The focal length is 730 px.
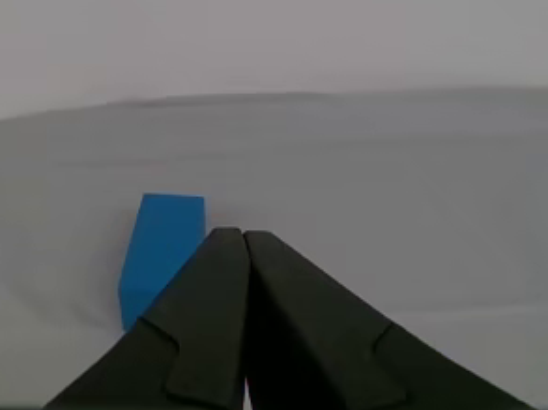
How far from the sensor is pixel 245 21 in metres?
0.53

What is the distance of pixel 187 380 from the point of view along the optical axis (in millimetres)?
63

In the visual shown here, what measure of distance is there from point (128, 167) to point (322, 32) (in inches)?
6.97

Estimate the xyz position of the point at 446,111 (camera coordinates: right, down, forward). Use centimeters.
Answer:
(13.3, -7.4, 58.2)

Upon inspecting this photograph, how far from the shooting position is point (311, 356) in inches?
2.76

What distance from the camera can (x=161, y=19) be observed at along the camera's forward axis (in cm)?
52.1

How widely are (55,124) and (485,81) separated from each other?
0.34 m

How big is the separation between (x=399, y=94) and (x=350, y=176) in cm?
9.4

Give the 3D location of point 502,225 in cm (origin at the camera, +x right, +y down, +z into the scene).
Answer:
(14.8, 1.2, 50.3)

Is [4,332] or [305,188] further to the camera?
[305,188]

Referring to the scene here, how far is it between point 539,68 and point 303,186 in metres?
0.21

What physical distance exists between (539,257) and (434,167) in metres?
0.10

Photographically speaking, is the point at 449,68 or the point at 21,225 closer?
the point at 21,225

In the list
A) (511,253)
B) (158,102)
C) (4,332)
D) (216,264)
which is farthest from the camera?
(158,102)

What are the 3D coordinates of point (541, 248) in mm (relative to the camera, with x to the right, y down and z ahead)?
(168, 26, 490)

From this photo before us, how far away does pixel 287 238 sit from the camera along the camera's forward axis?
489 mm

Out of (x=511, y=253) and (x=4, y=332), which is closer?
(x=4, y=332)

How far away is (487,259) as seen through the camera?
1.582 ft

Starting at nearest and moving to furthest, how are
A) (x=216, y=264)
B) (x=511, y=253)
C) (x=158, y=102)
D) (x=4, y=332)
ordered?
(x=216, y=264) → (x=4, y=332) → (x=511, y=253) → (x=158, y=102)

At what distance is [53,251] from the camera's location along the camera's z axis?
47.1 centimetres

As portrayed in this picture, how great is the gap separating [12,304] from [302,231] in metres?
0.19

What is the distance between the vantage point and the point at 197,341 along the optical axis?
7.0 centimetres

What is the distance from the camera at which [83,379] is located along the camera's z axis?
0.206 ft
